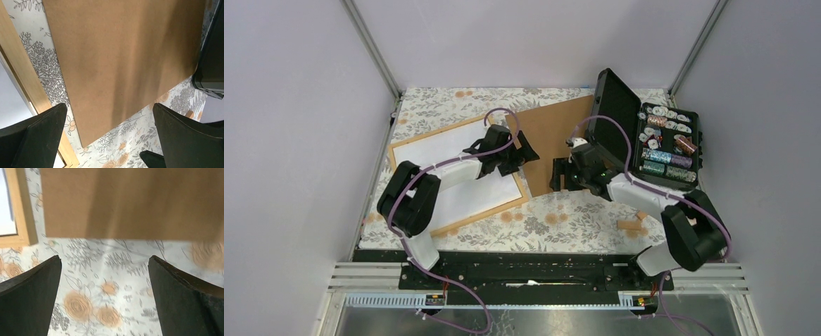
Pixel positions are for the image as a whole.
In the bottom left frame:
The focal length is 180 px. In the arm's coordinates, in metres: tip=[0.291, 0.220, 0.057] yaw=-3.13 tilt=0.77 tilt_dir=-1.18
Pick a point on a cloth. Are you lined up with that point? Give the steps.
Cloth: at (106, 293)
Where the gripper would land if lowered straight down: (121, 246)
Gap right in the picture ≈ -0.018 m
Gap up in the picture ≈ -0.060 m
Picture right, in the arm's axes = (cos(yaw), sin(yaw)) = (cos(-3.13), sin(-3.13)) = (-1.000, -0.012)
Picture up, in the arm's axes = (-sin(yaw), cos(yaw)) = (0.012, -1.000)
Move = gap right × picture right + gap up × picture up = -0.018 × (-1.000, -0.012) + (-0.060) × (0.012, -1.000) = (0.017, 0.060) m
Goal = tip + move = (0.291, 0.220) + (0.017, 0.060) = (0.308, 0.280) m
Distance to move = √(0.017² + 0.060²) = 0.062 m
Lined up (within 0.02 m)? 0.062 ≥ 0.02, so no
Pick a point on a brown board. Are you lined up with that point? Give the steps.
Brown board: at (160, 185)
Where the gripper would land if lowered straight down: (121, 246)
Gap right in the picture ≈ 0.039 m
Gap up in the picture ≈ 0.063 m
Picture right, in the arm's axes = (cos(yaw), sin(yaw)) = (cos(-3.13), sin(-3.13)) = (-1.000, -0.012)
Picture up, in the arm's axes = (-sin(yaw), cos(yaw)) = (0.012, -1.000)
Move = gap right × picture right + gap up × picture up = 0.039 × (-1.000, -0.012) + 0.063 × (0.012, -1.000) = (-0.038, -0.063) m
Goal = tip + move = (0.291, 0.220) + (-0.038, -0.063) = (0.253, 0.157) m
Distance to move = √((-0.038)² + (-0.063)²) = 0.074 m
Lined up (within 0.02 m)? 0.074 ≥ 0.02, so no
